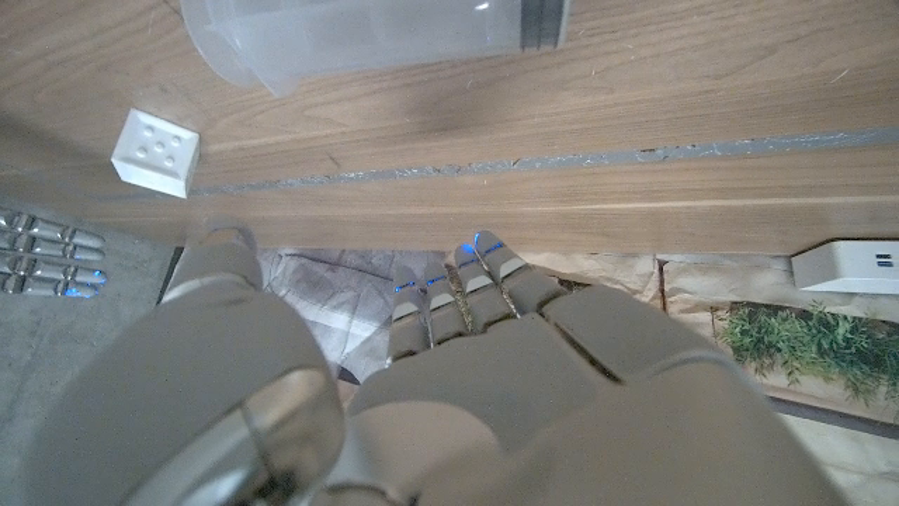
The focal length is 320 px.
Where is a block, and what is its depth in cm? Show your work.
Pixel: (155, 148)
Endpoints: (145, 187), (167, 121)
Apparent size = sqrt((167 - 145)**2 + (187 - 121)**2) = 70 px
Physical size ~ 6.6 cm
Distance from the camera = focal length * physical size / apparent size = 320 * 6.6 / 70 = 30.2 cm
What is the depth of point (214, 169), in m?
0.400
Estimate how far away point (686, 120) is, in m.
0.233
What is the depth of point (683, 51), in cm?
18.5
